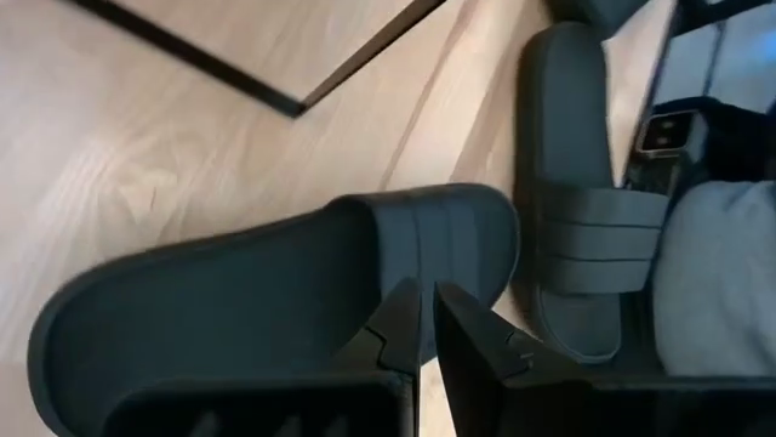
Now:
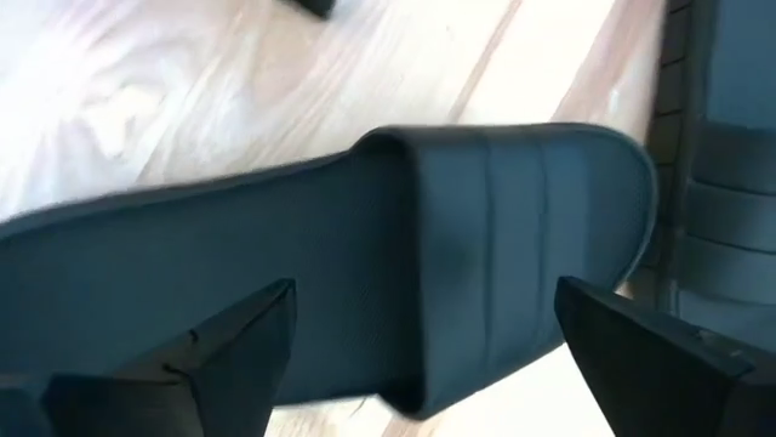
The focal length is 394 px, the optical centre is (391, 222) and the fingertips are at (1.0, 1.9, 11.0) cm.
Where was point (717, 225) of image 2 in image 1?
[557, 245]
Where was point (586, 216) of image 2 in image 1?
[477, 244]
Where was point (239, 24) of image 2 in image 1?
[233, 124]
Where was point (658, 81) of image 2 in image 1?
[516, 150]
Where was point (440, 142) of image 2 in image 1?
[384, 201]
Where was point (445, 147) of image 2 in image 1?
[388, 204]
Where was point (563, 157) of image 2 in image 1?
[459, 205]
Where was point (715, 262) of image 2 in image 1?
[559, 270]
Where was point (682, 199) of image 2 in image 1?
[536, 229]
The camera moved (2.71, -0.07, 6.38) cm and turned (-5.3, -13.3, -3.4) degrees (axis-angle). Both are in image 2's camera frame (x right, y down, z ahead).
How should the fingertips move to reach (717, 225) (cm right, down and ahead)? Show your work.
In image 1: (557, 245)
Lens distortion: small
Without the rotation = (557, 245) rotated by (5.3, 13.3, 3.4) degrees = (677, 223)
Shift in x = 677 - 717 = -40 px
Pixels from centre = 677 - 391 = 286 px
Depth = (focal length * move right - pixels from centre * move ahead) / shift = (394 * 2.71 - 286 * 6.38) / (-40) = (1067.74 - 1824.68) / (-40) = -756.94 / (-40) = 18.9 cm
Right of the camera ≈ 15.9 cm
Down from the camera ≈ 0.1 cm
From the fingertips = (right, down, depth) - fingertips = (15.9, 0.1, 18.9) - (1.0, 1.9, 11.0) = (14.9, -1.8, 7.9) cm
Between the fingers? no
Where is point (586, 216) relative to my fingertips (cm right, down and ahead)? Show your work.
In image 1: (477, 244)
Lens distortion: small
Without the rotation = (477, 244) rotated by (5.3, 13.3, 3.4) degrees = (579, 216)
Shift in x = 579 - 586 = -7 px, too small to triangulate
Estimated depth ≈ 17.4 cm
Right of the camera = (x - centre x) * depth / focal length = (586 - 391) * 17.4 / 394 = 8.6 cm
Down from the camera = (y - centre y) * depth / focal length = (216 - 222) * 17.4 / 394 = -0.3 cm
From the fingertips = (right, down, depth) - fingertips = (8.6, -0.3, 17.4) - (1.0, 1.9, 11.0) = (7.6, -2.2, 6.4) cm
Between the fingers? no
